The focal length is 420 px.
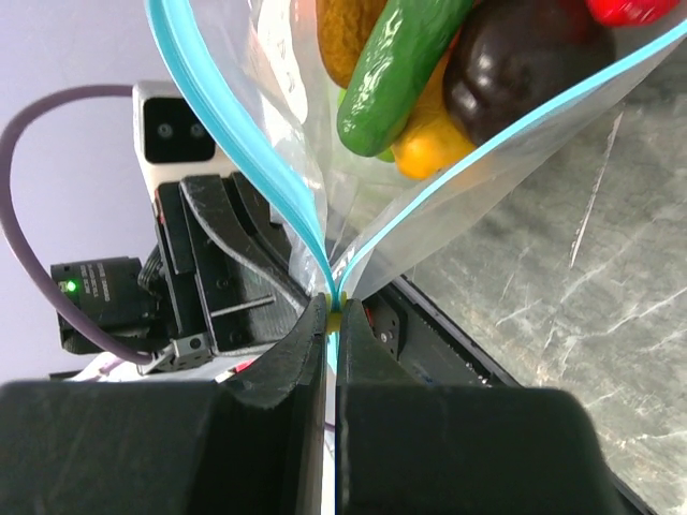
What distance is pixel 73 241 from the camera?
23.87 inches

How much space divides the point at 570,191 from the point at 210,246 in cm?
19.6

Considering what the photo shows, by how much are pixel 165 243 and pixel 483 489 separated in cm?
23.6

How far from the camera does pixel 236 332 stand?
227mm

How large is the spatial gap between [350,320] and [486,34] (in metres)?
0.113

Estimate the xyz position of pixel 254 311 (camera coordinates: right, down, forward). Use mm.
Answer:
(-50, 29, 217)

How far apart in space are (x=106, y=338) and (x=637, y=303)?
298 mm

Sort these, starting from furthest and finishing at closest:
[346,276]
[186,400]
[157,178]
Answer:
[157,178] → [346,276] → [186,400]

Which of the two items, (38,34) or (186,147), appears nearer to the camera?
(186,147)

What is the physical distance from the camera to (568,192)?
225 millimetres

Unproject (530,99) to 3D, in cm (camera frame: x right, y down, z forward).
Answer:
(6.5, -5.7, 15.3)

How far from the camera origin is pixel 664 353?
199 mm

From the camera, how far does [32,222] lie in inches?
22.47

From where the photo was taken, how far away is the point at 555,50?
144 mm

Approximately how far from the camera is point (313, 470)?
73mm

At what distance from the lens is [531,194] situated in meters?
0.248

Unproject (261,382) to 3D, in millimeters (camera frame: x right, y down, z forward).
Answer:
(-16, 23, 76)

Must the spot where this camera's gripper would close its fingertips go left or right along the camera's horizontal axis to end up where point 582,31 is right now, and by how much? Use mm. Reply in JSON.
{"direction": "right", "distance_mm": 84}

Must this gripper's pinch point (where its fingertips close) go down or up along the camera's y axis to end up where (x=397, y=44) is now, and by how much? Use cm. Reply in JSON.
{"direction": "up", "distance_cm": 9.5}

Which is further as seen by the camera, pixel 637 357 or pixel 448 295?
pixel 448 295

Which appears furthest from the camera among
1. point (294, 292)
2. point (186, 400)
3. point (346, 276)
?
point (294, 292)

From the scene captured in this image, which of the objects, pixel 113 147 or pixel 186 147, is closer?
pixel 186 147

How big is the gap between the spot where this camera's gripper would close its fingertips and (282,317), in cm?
5.4

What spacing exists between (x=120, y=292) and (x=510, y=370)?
0.275 metres

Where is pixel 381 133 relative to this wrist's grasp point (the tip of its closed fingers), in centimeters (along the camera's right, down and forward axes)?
(1.8, -7.0, 3.0)

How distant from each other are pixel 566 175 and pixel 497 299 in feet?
0.349

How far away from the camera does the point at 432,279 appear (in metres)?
0.370
